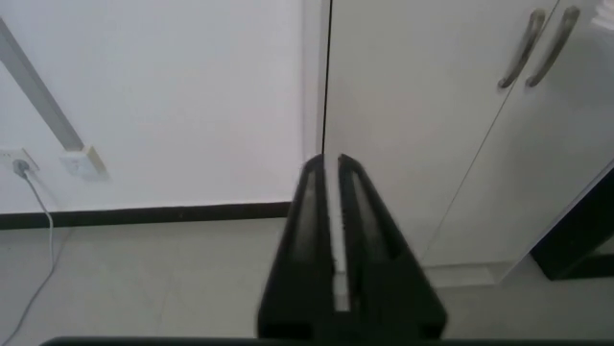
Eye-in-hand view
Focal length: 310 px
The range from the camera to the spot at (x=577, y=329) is 85.9cm.
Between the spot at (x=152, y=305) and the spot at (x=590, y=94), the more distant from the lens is the spot at (x=152, y=305).
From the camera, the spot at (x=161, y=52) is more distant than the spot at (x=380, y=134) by 18.1cm.
